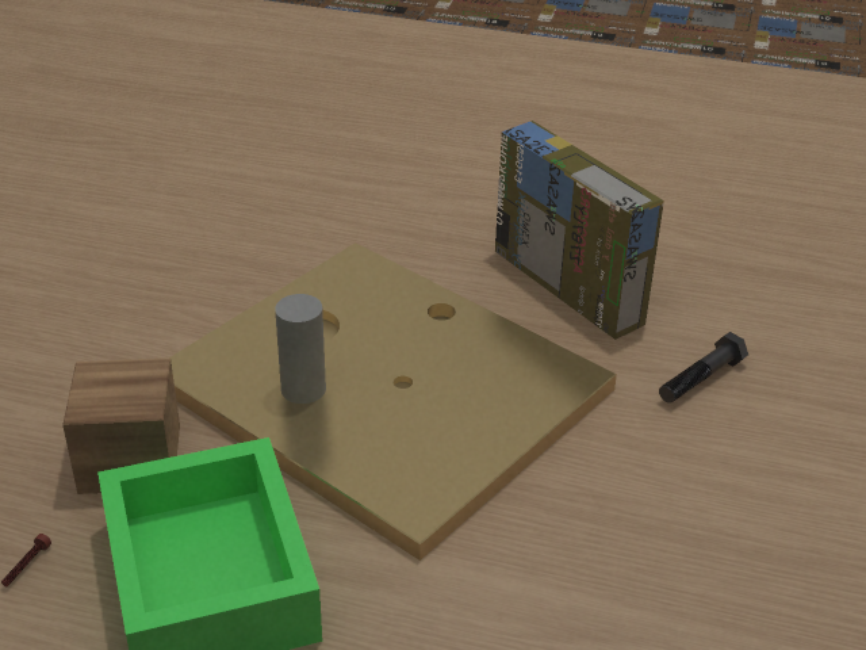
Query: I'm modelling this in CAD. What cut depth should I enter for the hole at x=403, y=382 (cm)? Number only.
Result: 0.3
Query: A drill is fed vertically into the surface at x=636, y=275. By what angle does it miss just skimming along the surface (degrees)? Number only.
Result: 0
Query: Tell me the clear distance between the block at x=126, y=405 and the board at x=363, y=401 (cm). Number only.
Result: 0.9
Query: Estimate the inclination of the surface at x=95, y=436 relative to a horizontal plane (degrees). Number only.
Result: 90
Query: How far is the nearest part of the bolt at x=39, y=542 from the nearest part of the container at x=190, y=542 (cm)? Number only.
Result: 2.0
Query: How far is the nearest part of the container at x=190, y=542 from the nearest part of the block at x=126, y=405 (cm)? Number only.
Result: 1.0
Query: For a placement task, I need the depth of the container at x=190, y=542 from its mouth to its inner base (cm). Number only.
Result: 1.9
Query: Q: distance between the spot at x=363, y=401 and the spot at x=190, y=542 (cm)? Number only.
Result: 9.4
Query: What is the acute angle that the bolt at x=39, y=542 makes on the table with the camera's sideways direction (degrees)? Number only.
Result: 67
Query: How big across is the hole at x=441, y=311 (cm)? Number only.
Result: 1.2
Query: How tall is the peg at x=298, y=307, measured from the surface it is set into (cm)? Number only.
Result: 4.1
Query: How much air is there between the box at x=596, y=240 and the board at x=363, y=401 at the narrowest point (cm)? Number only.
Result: 2.7
